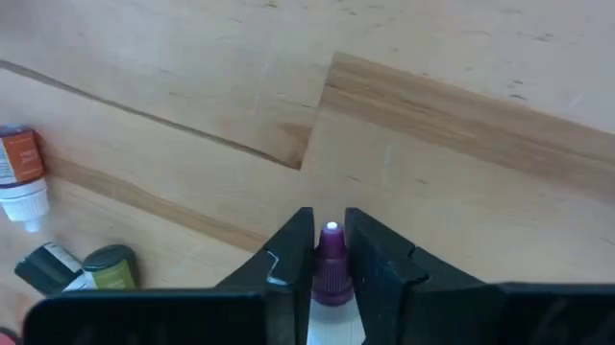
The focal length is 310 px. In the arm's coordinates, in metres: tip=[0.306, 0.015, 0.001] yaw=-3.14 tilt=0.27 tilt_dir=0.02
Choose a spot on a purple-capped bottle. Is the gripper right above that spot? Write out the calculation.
Purple-capped bottle: pixel (330, 261)
Spot straight below the gripper: (337, 225)
Error right in the picture ≈ 0.002 m
Error up in the picture ≈ -0.002 m
Picture right, in the arm's axes = (cos(yaw), sin(yaw)) = (cos(-3.14), sin(-3.14)) = (-1.000, -0.002)
Picture up, in the arm's axes = (-sin(yaw), cos(yaw)) = (0.002, -1.000)
Move = error right × picture right + error up × picture up = 0.002 × (-1.000, -0.002) + (-0.002) × (0.002, -1.000) = (-0.002, 0.002) m
Target = tip + move = (0.306, 0.015) + (-0.002, 0.002) = (0.304, 0.017) m
Distance to move = √((-0.002)² + 0.002²) = 0.003 m
Lined up (within 0.02 m)? 0.003 < 0.02, so yes
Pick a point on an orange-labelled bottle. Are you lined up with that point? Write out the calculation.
Orange-labelled bottle: pixel (19, 177)
Spot straight below the gripper: (337, 225)
Error right in the picture ≈ -0.131 m
Error up in the picture ≈ 0.008 m
Picture right, in the arm's axes = (cos(yaw), sin(yaw)) = (cos(-3.14), sin(-3.14)) = (-1.000, -0.002)
Picture up, in the arm's axes = (-sin(yaw), cos(yaw)) = (0.002, -1.000)
Move = error right × picture right + error up × picture up = -0.131 × (-1.000, -0.002) + 0.008 × (0.002, -1.000) = (0.131, -0.008) m
Target = tip + move = (0.306, 0.015) + (0.131, -0.008) = (0.437, 0.007) m
Distance to move = √(0.131² + (-0.008)²) = 0.131 m
Lined up (within 0.02 m)? 0.131 ≥ 0.02, so no
